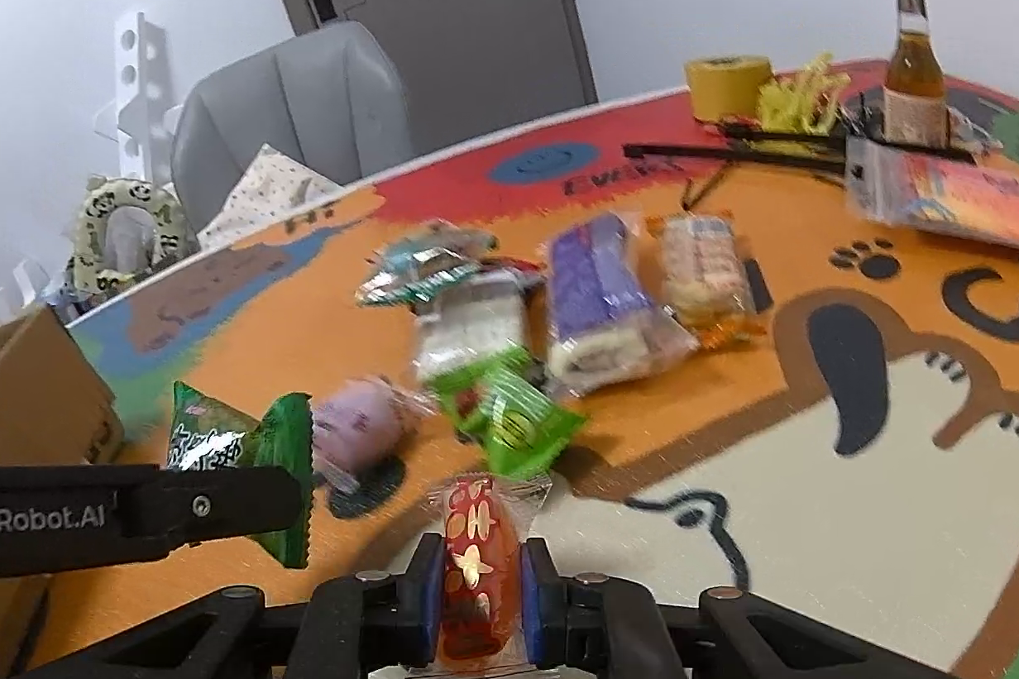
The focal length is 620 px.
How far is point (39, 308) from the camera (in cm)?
28.3
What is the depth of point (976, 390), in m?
0.201
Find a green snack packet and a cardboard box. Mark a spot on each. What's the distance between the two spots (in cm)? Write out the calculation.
Green snack packet: at (523, 432), depth ≈ 22.6 cm
Cardboard box: at (13, 394), depth ≈ 25.4 cm
Offset across the image ≈ 26.0 cm
Depth offset = 25.4 − 22.6 = 2.8 cm
Distance = √(offset across the image² + depth offset²) = √(26.0² + 2.8²) = 26.2 cm
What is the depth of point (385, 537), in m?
0.235
